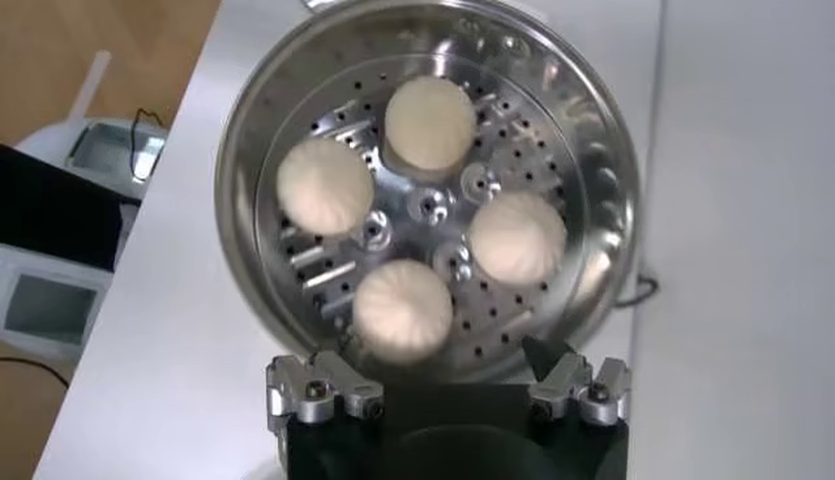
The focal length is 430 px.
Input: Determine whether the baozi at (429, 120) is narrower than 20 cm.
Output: Yes
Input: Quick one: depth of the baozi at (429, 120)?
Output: 13.4 in
